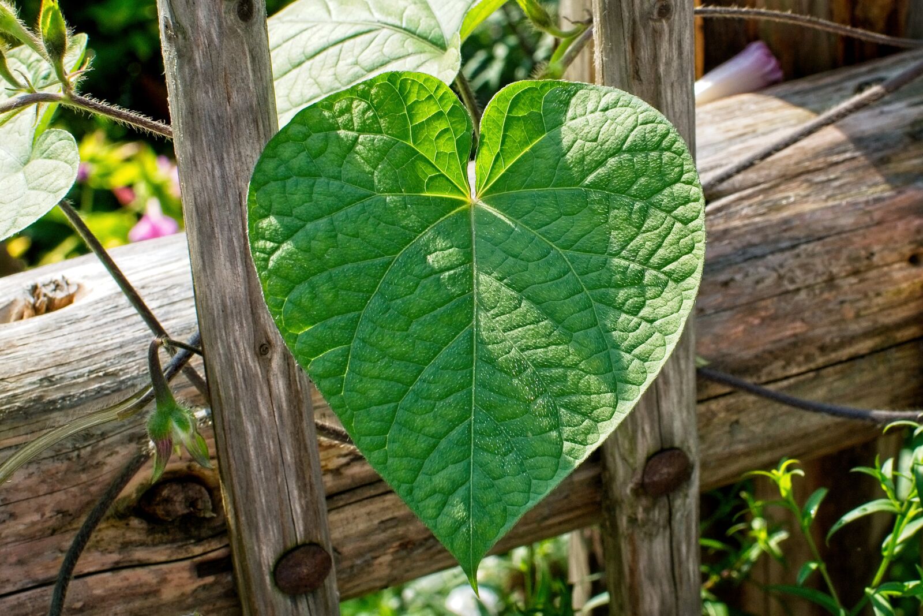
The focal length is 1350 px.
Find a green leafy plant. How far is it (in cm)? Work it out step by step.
Location: (478, 279)
Opposite edges: (438, 79), (475, 571)
Span in the image = sqrt((475 - 438)^2 + (571 - 79)^2) = 493 px
Actual span ≈ 11.2 cm
Distance = focal length * actual span / span in the image = 1350 * 11.2 / 493 = 30.7 cm
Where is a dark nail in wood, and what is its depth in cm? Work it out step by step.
Location: (303, 569)
Opposite edges: (276, 585), (329, 554)
Span in the image = sqrt((329 - 276)^2 + (585 - 554)^2) = 61 px
Actual span ≈ 1.6 cm
Distance = focal length * actual span / span in the image = 1350 * 1.6 / 61 = 35.4 cm
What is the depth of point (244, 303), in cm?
33.8
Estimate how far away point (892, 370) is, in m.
0.468
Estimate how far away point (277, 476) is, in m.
0.357
